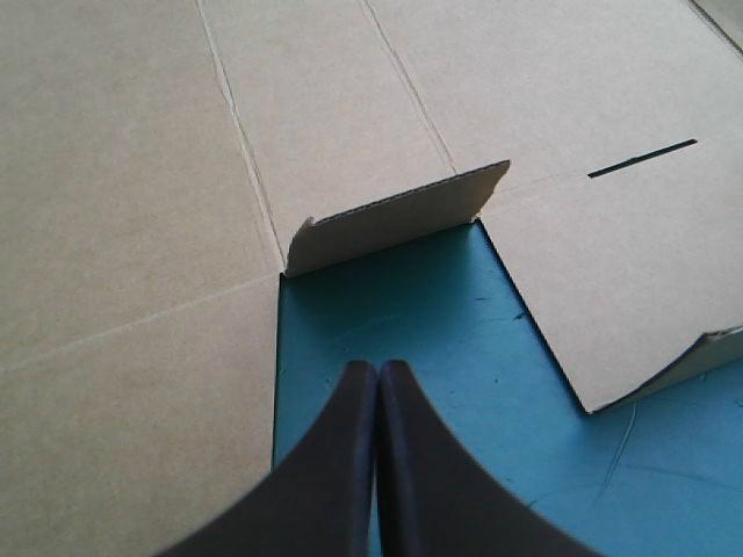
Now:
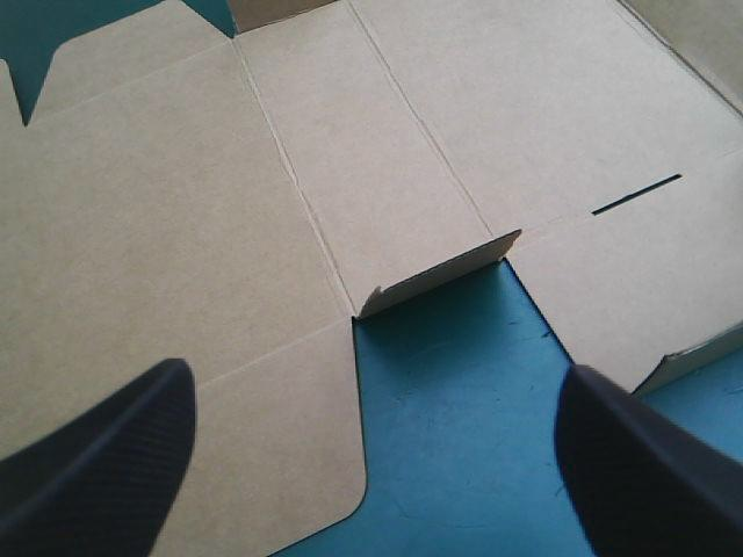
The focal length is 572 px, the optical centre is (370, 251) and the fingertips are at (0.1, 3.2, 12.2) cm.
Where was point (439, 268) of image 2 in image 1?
[393, 202]
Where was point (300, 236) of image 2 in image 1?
[228, 170]
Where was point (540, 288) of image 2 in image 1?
[518, 259]
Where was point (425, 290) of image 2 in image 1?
[376, 248]
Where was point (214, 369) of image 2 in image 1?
[92, 324]
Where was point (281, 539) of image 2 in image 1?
[146, 553]
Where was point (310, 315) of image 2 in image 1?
[228, 267]
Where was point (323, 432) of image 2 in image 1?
[222, 416]
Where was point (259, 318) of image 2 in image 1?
[161, 265]
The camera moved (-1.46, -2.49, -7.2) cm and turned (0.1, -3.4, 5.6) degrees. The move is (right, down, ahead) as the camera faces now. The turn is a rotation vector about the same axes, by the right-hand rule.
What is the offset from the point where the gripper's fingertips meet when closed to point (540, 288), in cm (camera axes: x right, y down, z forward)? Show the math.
In image 1: (518, 259)
Lens distortion: small
With the camera's turn undone = (518, 259) rotated by (-0.1, 3.4, -5.6) degrees = (555, 244)
Shift in y = 244 - 288 = -44 px
Pixels from centre = 244 - 251 = -7 px
Depth = (focal length * move down - pixels from centre * move ahead) / shift = (572 * (-2.49) - (-7) * (-7.2)) / (-44) = (-1424.28 - 50.4) / (-44) = -1474.68 / (-44) = 33.5 cm
Right of the camera = (x - centre x) * depth / focal length = (540 - 370) * 33.5 / 572 = 10.0 cm
Down from the camera = (y - centre y) * depth / focal length = (288 - 251) * 33.5 / 572 = 2.2 cm
Offset = (right, down, depth) - fingertips = (10.0, 2.2, 33.5) - (0.1, 3.2, 12.2) = (9.9, -1.0, 21.3) cm
If I closed now, would that point be between the fingertips? no
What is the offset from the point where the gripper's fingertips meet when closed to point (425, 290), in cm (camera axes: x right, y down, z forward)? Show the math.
In image 1: (376, 248)
Lens distortion: small
With the camera's turn undone = (376, 248) rotated by (-0.1, 3.4, -5.6) degrees = (410, 247)
Shift in y = 247 - 290 = -43 px
Pixels from centre = 247 - 251 = -4 px
Depth = (focal length * move down - pixels from centre * move ahead) / shift = (572 * (-2.49) - (-4) * (-7.2)) / (-43) = (-1424.28 - 28.8) / (-43) = -1453.08 / (-43) = 33.8 cm
Right of the camera = (x - centre x) * depth / focal length = (425 - 370) * 33.8 / 572 = 3.2 cm
Down from the camera = (y - centre y) * depth / focal length = (290 - 251) * 33.8 / 572 = 2.3 cm
Offset = (right, down, depth) - fingertips = (3.2, 2.3, 33.8) - (0.1, 3.2, 12.2) = (3.1, -0.9, 21.6) cm
If I closed now, would that point be between the fingertips? no
